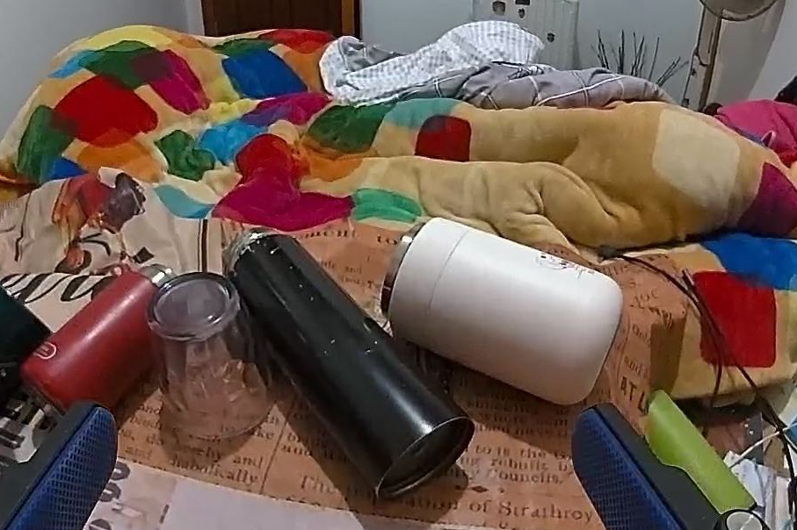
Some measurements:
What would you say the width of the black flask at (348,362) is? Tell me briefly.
Just about 0.058 m.
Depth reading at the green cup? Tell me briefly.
I'd estimate 0.321 m.
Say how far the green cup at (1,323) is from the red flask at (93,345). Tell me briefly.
Roughly 0.084 m.
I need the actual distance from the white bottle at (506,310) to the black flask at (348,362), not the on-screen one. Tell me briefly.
Just about 0.093 m.
